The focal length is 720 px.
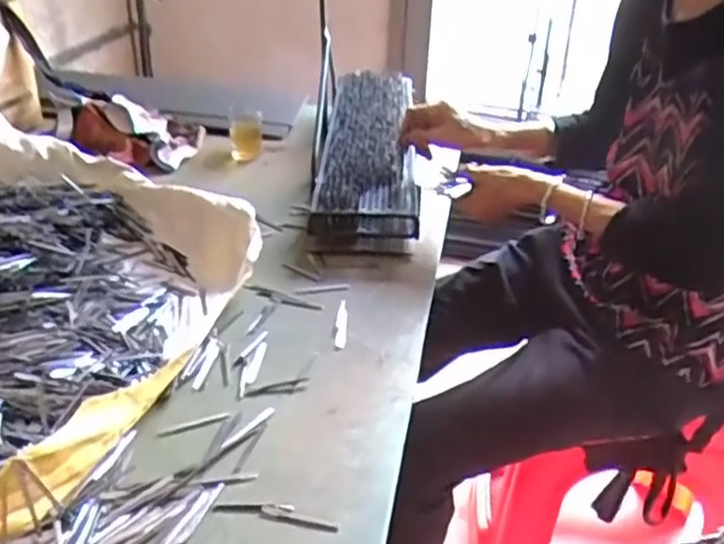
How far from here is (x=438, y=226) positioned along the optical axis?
105.3 centimetres

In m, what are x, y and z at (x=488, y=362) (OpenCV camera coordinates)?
(0.192, 0.138, 1.102)

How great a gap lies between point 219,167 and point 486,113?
143.4 cm

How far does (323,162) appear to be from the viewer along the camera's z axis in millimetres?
1100

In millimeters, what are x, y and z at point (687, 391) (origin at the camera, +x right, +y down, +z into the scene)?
(390, 143, 866)

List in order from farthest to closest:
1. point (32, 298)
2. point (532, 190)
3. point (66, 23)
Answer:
1. point (66, 23)
2. point (532, 190)
3. point (32, 298)

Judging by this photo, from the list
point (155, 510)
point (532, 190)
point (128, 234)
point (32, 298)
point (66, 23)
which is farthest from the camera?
point (66, 23)

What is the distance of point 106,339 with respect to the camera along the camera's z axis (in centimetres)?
80.5

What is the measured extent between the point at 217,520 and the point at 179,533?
0.03 metres

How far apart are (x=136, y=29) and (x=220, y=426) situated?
1.69 m

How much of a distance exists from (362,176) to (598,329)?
390 mm

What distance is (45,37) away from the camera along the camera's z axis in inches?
77.83

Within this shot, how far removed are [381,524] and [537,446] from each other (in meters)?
0.31

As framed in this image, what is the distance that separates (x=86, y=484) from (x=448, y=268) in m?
1.76

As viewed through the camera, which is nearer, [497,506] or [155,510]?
[155,510]

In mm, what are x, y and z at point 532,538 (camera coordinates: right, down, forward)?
(256, 402, 1089)

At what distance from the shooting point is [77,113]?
4.303ft

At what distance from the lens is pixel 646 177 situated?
35.81 inches

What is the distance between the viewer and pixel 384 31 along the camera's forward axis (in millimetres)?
2453

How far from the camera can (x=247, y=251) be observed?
928 mm

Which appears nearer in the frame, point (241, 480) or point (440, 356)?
point (241, 480)

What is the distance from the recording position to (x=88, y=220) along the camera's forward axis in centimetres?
101.7

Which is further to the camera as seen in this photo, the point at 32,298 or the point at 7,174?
the point at 7,174
